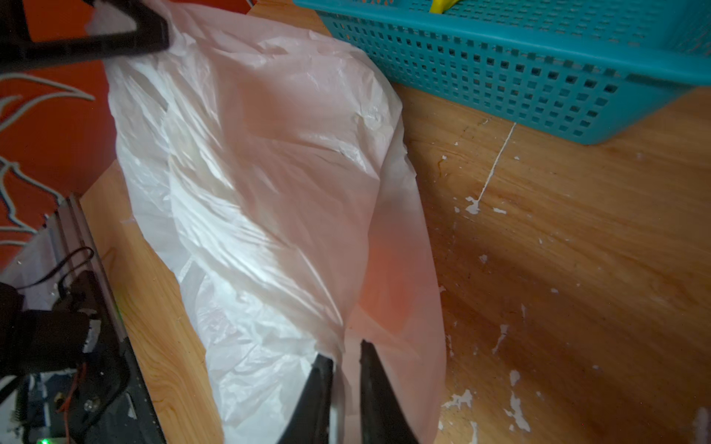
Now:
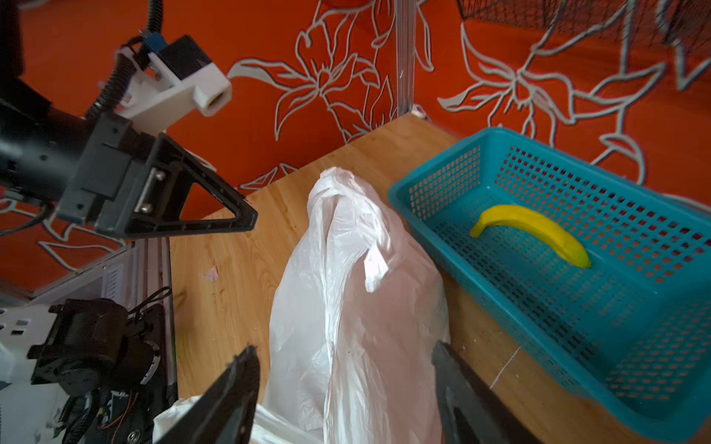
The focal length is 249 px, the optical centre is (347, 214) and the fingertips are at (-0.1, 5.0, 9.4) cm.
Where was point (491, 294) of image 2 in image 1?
[469, 30]
